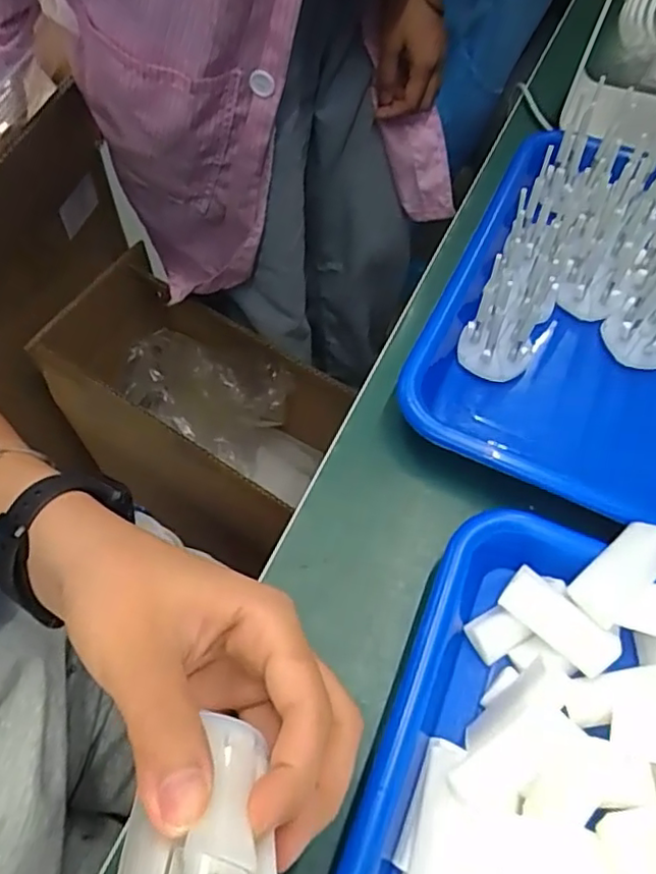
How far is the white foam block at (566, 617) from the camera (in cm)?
25.8
